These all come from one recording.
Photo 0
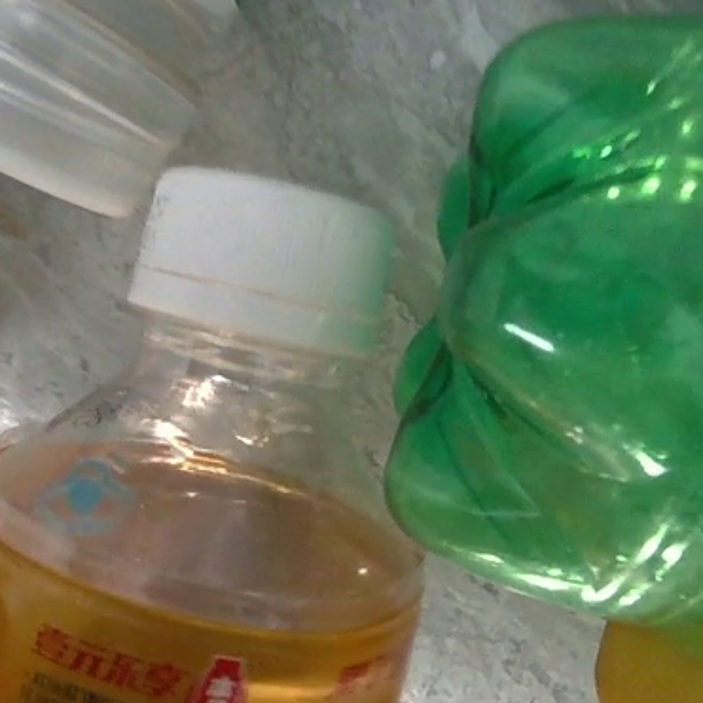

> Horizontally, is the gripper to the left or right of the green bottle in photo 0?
Left.
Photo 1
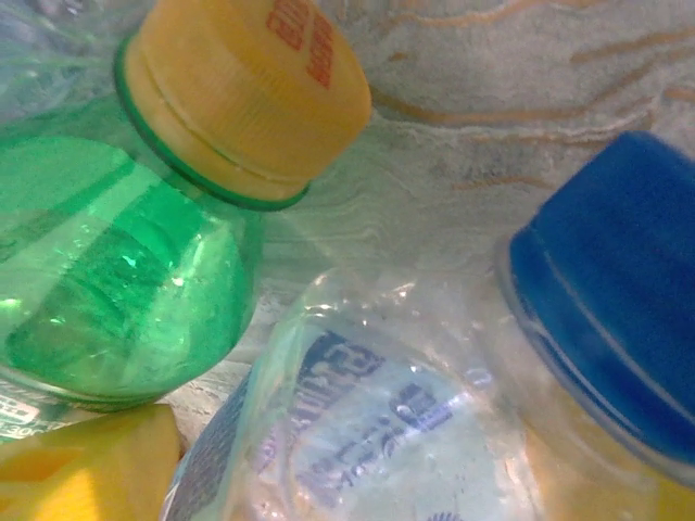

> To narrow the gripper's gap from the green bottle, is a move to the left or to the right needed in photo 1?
Left.
